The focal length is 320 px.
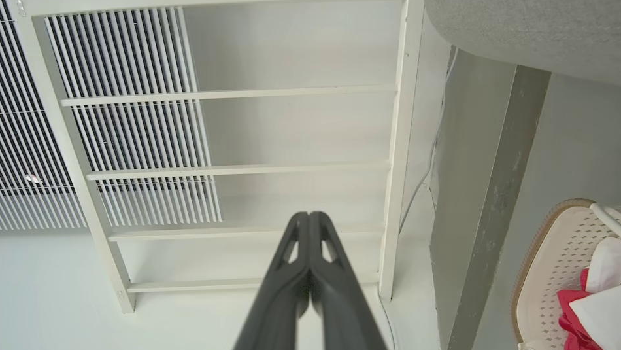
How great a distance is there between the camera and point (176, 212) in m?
0.962

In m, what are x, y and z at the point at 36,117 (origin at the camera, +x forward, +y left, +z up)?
(0.934, 0.826, 0.176)

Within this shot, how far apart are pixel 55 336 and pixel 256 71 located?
3.543ft

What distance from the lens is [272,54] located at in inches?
37.27

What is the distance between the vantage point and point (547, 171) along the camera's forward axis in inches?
24.46

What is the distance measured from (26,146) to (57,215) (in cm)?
26.8

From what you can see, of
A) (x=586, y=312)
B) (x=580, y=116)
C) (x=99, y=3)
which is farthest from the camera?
(x=99, y=3)

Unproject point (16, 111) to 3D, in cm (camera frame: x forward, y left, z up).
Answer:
(91.9, 88.0, 19.2)

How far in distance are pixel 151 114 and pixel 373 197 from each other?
0.725 metres

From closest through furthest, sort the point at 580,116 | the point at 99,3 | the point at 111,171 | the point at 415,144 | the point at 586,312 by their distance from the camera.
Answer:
the point at 586,312 < the point at 580,116 < the point at 99,3 < the point at 111,171 < the point at 415,144

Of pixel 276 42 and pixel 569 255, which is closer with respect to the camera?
pixel 569 255

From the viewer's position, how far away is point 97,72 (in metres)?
0.754

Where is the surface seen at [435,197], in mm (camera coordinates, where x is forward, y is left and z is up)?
(1038, -402, -72)

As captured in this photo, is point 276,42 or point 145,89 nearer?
point 145,89

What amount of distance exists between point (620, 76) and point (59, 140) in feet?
3.272

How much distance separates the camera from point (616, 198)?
1.562 ft

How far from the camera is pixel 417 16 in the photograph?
0.692m

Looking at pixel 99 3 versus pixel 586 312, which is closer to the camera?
pixel 586 312

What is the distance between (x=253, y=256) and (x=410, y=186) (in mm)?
575

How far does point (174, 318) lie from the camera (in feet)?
3.294

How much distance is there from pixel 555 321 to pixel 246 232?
69.2cm

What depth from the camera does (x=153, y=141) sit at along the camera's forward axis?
2.724 feet

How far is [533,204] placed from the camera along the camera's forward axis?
65.7 cm
